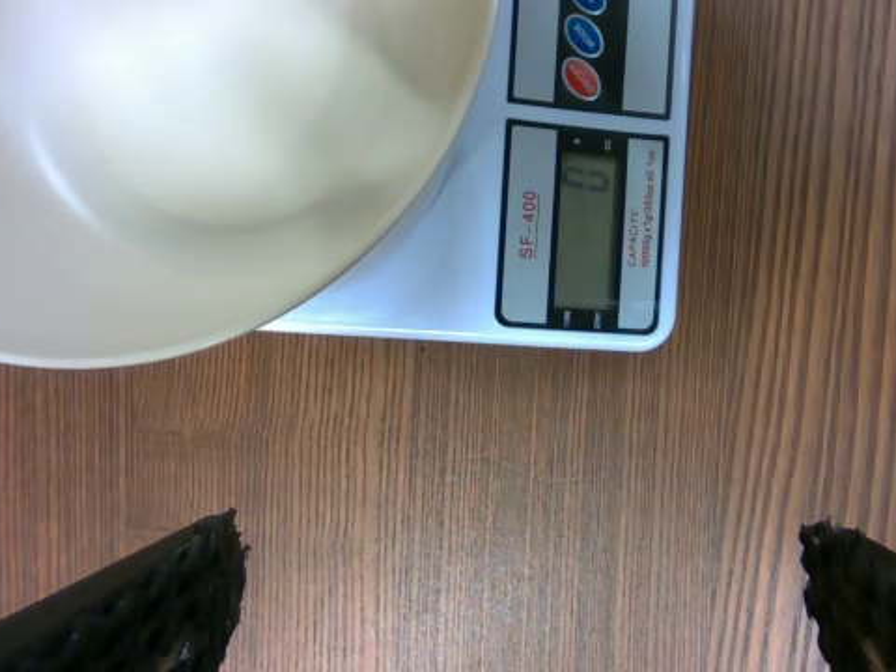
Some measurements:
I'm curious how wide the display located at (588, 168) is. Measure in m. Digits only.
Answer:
0.019
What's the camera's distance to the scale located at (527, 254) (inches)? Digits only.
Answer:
7.9
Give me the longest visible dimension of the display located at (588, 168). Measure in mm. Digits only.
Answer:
52
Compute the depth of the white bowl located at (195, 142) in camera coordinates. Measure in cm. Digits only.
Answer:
17.8
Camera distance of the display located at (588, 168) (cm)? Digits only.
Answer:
20.2
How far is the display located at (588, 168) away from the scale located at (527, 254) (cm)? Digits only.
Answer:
3.5
